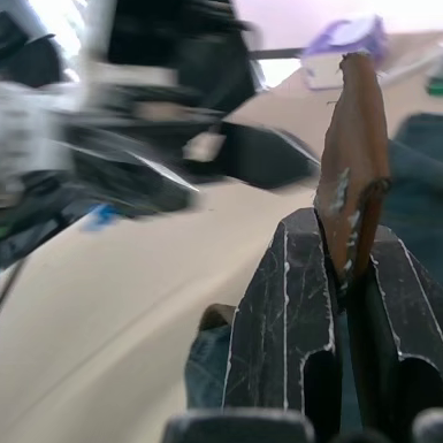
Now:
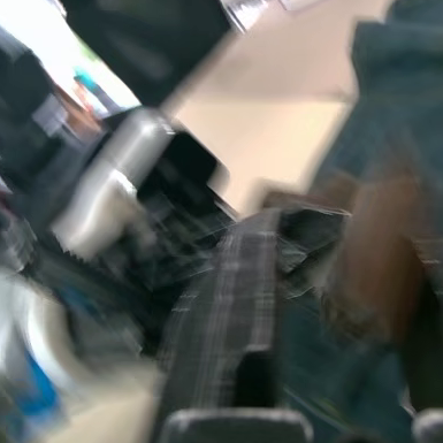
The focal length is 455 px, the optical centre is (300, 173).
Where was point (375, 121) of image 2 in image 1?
hidden
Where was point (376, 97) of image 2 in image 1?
hidden
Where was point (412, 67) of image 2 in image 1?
[412, 188]
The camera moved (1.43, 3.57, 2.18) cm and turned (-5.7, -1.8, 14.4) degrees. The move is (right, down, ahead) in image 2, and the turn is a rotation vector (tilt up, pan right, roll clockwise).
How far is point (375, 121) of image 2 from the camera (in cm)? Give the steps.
In image 1: hidden, so can't triangulate
Depth by eye ≈ 36.5 cm
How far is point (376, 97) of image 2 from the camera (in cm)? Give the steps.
In image 1: hidden, so can't triangulate
Depth by eye ≈ 38.6 cm
